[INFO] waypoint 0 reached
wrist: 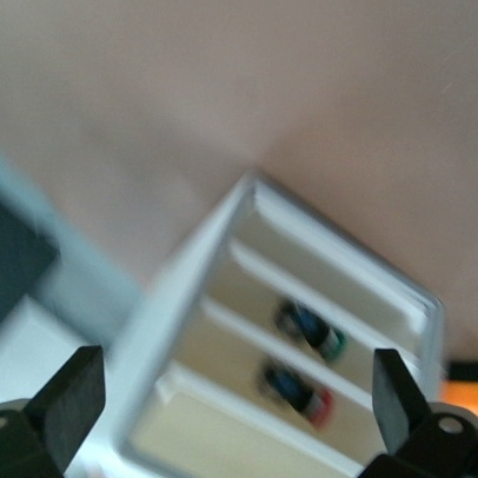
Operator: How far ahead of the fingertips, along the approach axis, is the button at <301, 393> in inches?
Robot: 11.0
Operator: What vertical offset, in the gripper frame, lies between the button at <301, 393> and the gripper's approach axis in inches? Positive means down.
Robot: +6.2
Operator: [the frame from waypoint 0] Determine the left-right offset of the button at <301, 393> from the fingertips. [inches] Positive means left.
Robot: -1.8
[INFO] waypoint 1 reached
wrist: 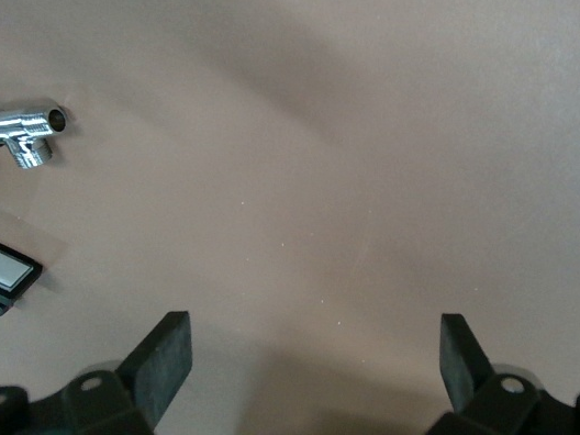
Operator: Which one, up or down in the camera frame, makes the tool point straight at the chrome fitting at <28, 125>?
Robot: up
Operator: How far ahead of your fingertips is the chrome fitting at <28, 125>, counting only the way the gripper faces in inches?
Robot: 4.1
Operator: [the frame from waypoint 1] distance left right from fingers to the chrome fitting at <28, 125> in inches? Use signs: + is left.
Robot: +7.2
